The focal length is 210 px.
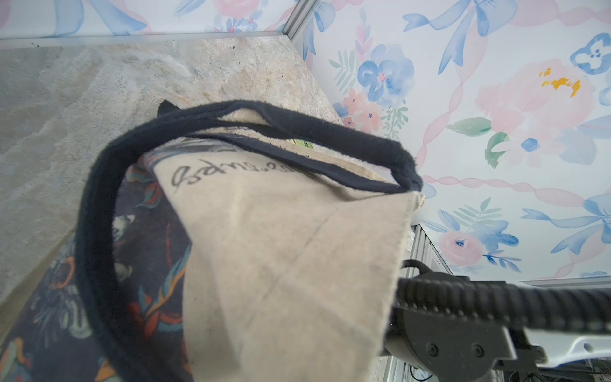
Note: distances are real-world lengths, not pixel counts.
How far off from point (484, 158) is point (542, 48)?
0.737 feet

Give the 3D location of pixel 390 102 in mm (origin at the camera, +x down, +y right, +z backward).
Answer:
(-241, 248, -599)

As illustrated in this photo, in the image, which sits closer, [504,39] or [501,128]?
[504,39]

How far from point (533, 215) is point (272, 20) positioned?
32.68 inches

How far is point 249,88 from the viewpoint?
0.440 m

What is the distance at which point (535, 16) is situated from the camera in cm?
40.8

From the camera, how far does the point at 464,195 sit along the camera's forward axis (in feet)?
2.022

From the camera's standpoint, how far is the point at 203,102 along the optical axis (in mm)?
361

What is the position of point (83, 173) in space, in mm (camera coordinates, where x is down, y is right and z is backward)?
(-22, -243, -237)

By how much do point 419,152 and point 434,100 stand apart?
0.436ft

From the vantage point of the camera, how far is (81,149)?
0.792ft

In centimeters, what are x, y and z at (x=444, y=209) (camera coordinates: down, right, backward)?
(4.7, 44.4, -66.3)

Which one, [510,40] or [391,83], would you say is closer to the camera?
[510,40]

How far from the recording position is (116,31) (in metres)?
0.317

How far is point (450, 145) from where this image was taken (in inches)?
22.60

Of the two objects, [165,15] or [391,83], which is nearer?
[165,15]

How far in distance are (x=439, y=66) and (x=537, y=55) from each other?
169 mm

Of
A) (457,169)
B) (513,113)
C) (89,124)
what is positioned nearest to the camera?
(89,124)

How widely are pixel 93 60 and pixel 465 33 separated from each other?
2.226 feet

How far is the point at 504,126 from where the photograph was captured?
502mm

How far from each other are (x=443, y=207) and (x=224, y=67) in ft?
2.281

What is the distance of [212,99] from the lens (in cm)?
37.4

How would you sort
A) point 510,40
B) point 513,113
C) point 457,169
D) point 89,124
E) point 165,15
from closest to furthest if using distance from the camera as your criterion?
point 89,124 < point 165,15 < point 510,40 < point 513,113 < point 457,169
